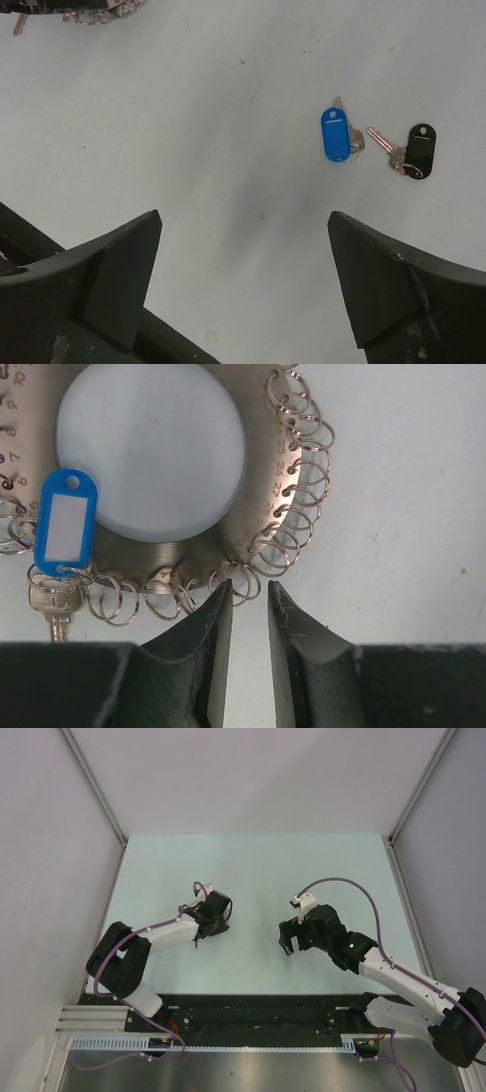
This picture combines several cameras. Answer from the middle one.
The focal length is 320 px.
estimated depth of point <40, 374> = 13 centimeters
depth order point <386, 530> vs point <108, 472> - farther = Point <386, 530>
point <386, 368> camera range = 16 centimeters
point <73, 558> camera depth = 15 centimeters
distance point <386, 368> to point <73, 558> = 18 centimeters
